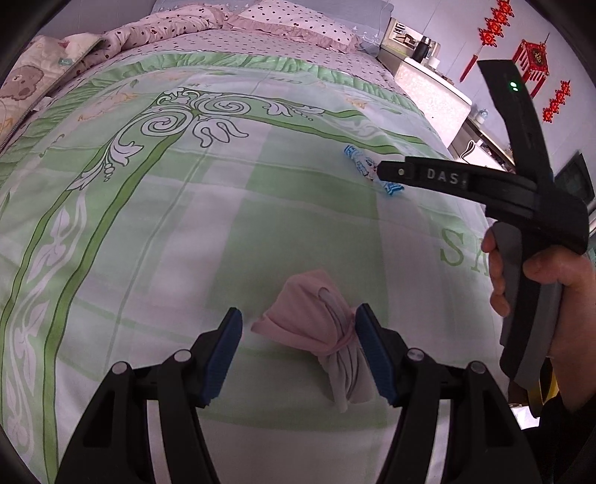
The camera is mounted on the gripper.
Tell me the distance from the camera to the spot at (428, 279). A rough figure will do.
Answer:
18 cm
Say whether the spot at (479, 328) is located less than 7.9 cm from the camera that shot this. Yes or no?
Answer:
No
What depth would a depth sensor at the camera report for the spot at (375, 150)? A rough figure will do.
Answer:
27 cm
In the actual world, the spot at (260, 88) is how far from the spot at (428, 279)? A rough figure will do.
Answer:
39 cm
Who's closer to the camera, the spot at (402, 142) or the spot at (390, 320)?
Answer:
The spot at (390, 320)
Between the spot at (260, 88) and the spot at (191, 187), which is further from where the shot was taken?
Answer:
The spot at (260, 88)
